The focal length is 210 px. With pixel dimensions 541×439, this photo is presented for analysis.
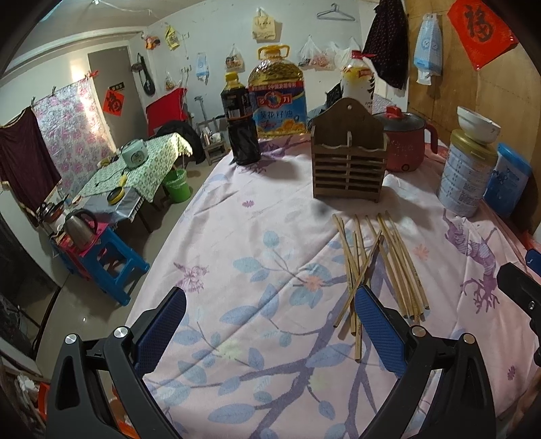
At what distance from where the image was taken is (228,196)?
468 mm

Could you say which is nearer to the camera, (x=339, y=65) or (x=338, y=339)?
(x=338, y=339)

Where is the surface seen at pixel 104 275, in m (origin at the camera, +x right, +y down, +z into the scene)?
(-1.064, 0.294, 0.980)

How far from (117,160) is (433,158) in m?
2.478

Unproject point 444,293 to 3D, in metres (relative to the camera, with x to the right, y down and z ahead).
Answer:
(0.272, 0.101, 0.231)

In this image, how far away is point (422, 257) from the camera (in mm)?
288

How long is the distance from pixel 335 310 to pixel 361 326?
43mm

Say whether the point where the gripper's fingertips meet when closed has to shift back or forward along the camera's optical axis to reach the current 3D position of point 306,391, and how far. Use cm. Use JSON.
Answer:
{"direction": "forward", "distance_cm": 5.3}

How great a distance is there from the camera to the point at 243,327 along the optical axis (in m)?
0.252

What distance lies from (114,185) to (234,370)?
1695 mm

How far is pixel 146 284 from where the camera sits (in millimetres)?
308

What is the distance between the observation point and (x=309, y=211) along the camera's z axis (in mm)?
402

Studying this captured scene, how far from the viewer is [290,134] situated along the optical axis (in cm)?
57.8

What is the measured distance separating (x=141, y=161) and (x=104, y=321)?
50.15 inches

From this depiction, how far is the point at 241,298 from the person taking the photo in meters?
0.285

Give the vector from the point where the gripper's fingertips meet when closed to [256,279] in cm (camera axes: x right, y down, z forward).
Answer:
(-2.3, 4.0, 17.6)

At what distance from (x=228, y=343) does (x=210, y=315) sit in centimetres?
5.2

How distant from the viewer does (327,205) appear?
0.408 m

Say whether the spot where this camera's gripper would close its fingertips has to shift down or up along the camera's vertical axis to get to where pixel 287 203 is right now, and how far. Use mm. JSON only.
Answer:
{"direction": "up", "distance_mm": 88}

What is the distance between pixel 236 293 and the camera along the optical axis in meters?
0.292

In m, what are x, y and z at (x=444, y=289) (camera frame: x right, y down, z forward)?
(0.275, 0.095, 0.237)

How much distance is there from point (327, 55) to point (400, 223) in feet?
7.753

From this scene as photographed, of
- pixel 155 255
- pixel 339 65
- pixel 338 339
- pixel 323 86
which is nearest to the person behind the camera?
pixel 338 339

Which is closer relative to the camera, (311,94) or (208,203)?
(208,203)

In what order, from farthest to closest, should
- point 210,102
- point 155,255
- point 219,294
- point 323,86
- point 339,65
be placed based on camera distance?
point 210,102, point 323,86, point 339,65, point 155,255, point 219,294

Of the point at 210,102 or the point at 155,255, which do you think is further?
the point at 210,102

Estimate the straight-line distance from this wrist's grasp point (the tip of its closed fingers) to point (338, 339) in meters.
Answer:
0.164
